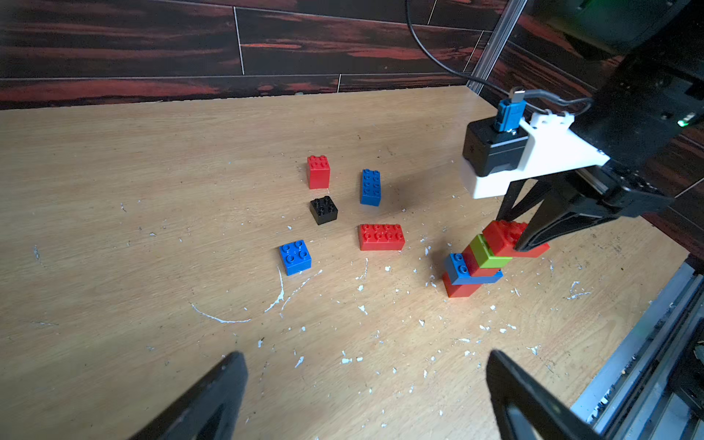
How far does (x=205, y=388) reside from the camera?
0.07 m

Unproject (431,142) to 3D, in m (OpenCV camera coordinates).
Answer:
(0.167, -0.172, 0.574)

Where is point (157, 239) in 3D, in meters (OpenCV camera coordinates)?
(-0.251, 0.021, 0.306)

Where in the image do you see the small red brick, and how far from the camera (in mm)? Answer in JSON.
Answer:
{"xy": [318, 171], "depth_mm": 385}

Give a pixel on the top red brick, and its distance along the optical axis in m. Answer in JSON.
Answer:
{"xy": [502, 237], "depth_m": 0.255}

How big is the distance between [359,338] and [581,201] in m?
0.24

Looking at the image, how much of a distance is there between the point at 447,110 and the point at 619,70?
1.826 ft

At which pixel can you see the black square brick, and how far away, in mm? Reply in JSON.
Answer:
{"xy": [324, 210], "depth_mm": 361}

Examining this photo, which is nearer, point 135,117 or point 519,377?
point 519,377

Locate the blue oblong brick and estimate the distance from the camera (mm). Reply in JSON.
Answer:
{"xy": [370, 187], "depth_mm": 410}

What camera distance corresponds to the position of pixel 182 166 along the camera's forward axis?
1.256 feet

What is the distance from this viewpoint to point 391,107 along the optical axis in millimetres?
639

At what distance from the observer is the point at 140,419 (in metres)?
0.21

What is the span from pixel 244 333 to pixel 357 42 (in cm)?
60.6

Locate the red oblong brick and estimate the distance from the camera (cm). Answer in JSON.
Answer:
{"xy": [380, 237], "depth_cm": 35.0}

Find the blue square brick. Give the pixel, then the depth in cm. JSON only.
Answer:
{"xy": [296, 257], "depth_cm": 30.6}

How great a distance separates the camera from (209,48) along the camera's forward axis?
457mm

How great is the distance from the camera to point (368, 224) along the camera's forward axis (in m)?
0.36

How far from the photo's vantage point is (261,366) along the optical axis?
0.813 feet

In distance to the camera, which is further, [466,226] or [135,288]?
[466,226]

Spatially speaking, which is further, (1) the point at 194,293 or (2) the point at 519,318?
(2) the point at 519,318

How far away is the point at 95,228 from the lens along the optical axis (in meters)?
0.30

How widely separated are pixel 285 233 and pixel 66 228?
0.820 ft
